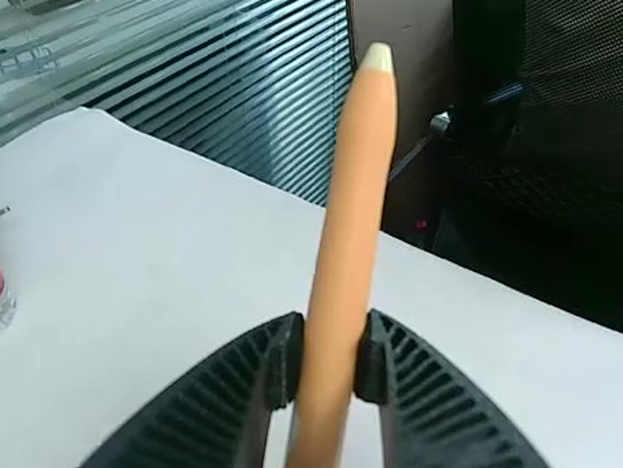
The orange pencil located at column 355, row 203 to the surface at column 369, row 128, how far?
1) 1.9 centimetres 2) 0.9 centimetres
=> 1
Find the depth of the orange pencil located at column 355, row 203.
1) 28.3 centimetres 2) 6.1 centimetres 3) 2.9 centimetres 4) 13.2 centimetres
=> 4
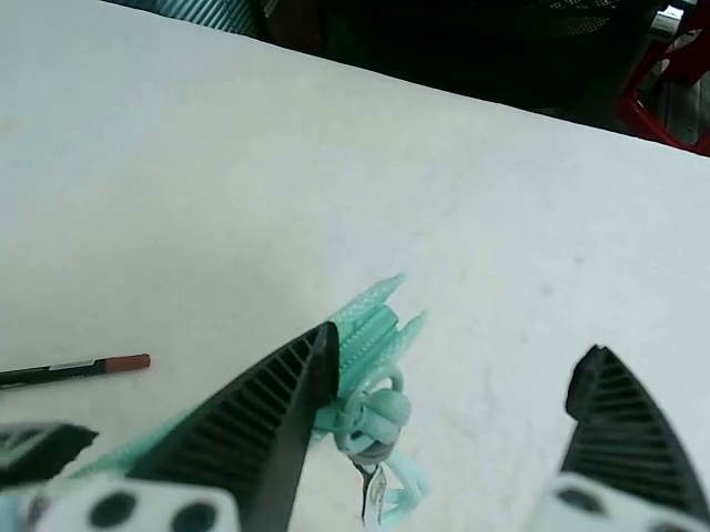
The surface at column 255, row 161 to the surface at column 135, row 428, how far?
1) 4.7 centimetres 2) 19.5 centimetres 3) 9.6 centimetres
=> 2
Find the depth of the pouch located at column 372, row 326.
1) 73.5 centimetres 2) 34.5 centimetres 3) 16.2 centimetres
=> 3
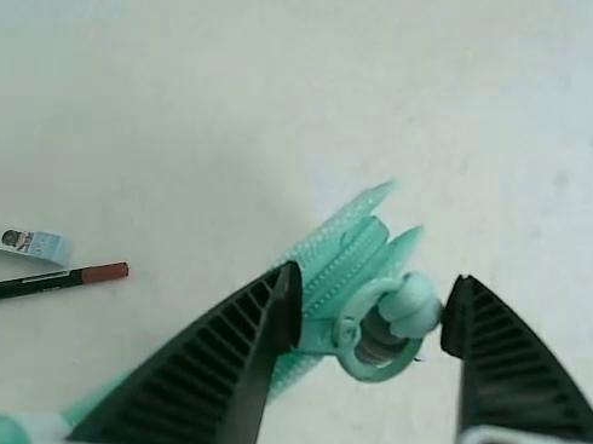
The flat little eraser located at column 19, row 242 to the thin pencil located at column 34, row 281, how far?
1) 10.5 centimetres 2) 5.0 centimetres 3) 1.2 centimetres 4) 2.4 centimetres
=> 4
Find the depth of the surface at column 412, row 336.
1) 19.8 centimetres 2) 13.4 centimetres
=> 2
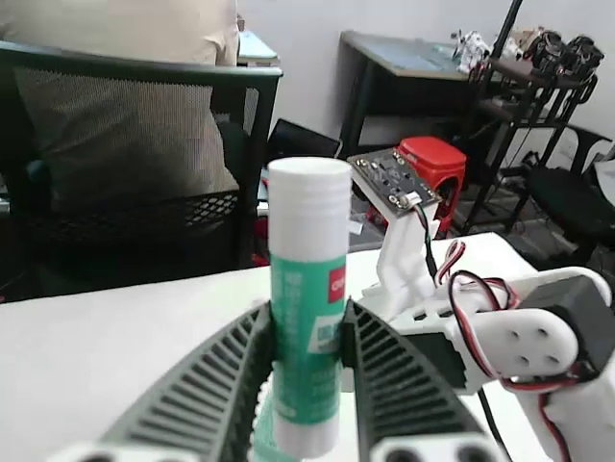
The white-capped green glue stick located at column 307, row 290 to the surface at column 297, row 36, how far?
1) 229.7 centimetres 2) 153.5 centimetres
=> 1
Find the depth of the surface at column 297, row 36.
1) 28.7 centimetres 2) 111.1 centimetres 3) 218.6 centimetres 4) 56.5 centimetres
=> 3
